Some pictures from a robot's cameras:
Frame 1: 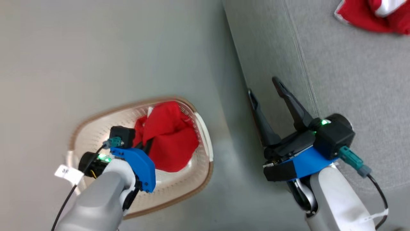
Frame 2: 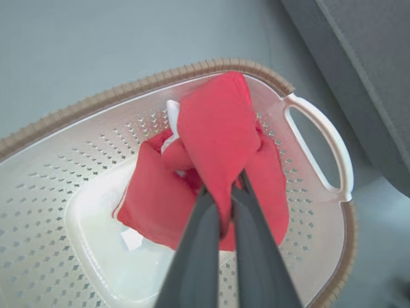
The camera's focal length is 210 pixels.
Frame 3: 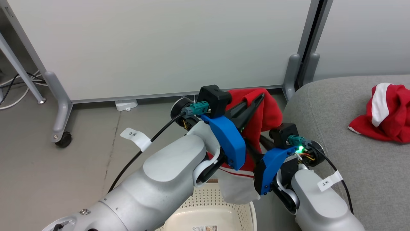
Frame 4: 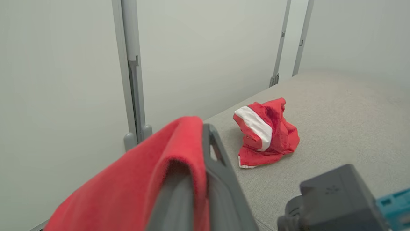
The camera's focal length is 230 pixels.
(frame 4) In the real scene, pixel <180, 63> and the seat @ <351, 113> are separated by 59.8 cm, point to point.
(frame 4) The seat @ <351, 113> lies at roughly 67.8 cm from the camera.
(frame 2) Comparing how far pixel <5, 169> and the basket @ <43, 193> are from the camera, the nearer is pixel <5, 169>.
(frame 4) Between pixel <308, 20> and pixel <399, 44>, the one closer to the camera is pixel <399, 44>.
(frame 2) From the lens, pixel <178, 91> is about 19.5 cm away.
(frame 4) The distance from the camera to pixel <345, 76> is 113.1 cm.
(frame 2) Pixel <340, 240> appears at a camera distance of 18.0 cm.
